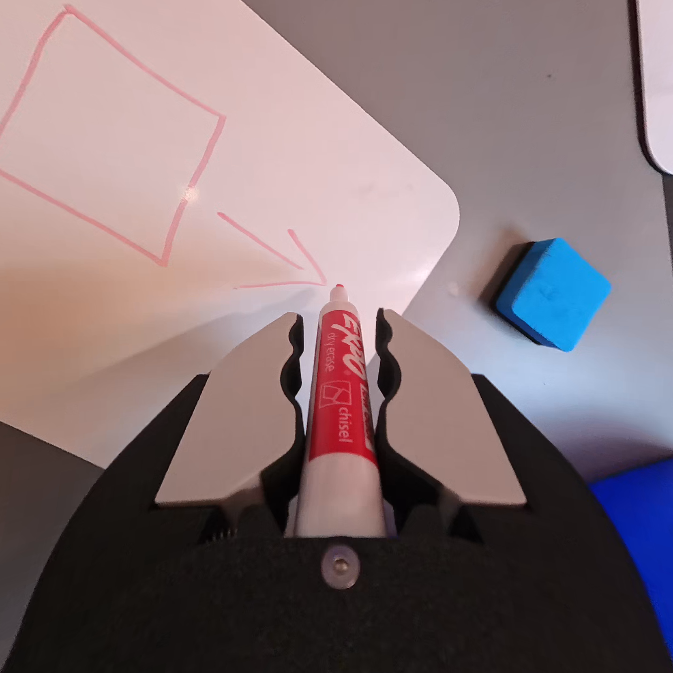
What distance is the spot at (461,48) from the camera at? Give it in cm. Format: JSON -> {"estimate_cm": 17.4}
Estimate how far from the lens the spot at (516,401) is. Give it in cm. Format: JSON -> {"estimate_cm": 21.1}
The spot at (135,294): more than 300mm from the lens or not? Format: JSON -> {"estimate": false}
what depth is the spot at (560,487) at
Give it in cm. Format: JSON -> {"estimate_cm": 6.4}
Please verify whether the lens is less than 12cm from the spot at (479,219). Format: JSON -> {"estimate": false}
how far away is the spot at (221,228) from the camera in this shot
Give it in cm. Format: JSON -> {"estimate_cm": 16.6}
